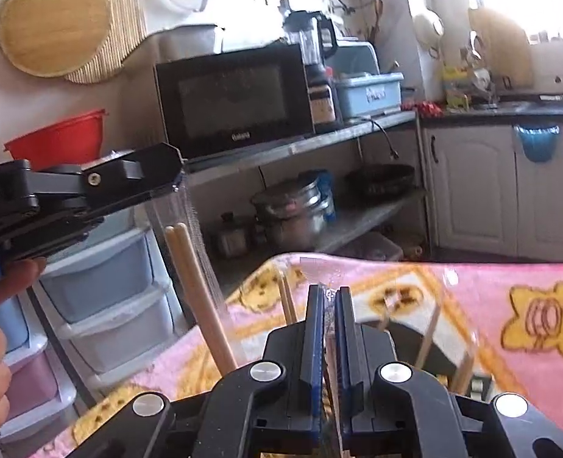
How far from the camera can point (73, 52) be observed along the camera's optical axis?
916 millimetres

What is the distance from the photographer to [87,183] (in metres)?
0.136

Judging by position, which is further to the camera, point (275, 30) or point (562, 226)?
point (275, 30)

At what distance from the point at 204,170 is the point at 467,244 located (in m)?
1.279

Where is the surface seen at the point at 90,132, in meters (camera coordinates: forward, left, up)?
(0.791, 0.463, 0.221)

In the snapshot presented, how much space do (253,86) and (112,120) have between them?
0.500 meters

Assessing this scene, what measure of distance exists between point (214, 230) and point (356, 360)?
1.216 meters

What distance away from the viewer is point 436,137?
59.51 inches

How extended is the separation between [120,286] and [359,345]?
87.7 centimetres

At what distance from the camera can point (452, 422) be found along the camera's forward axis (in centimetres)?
6.1

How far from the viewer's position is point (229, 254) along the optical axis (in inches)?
49.40

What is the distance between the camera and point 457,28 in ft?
5.505

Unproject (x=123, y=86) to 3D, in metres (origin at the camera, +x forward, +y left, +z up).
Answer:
(1.031, 0.501, 0.427)

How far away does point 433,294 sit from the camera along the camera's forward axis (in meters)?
0.557

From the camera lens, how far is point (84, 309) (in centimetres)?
80.6

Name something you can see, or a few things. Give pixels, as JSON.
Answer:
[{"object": "clear chopstick bag", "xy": [191, 220]}]

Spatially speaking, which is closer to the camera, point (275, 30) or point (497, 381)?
point (497, 381)

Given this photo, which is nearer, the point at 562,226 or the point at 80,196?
the point at 80,196
